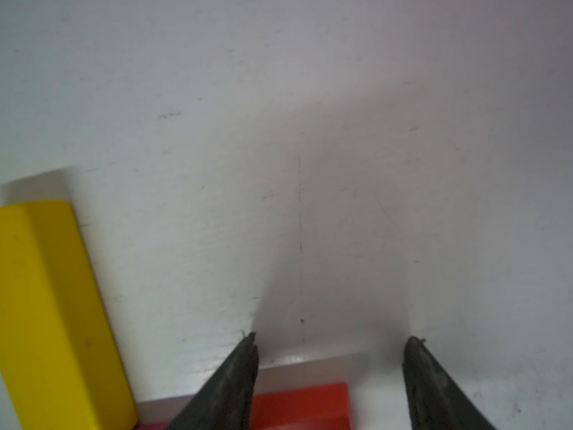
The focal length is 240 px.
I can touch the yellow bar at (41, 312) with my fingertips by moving 0.100 m to the left, 0.024 m up and 0.004 m back.
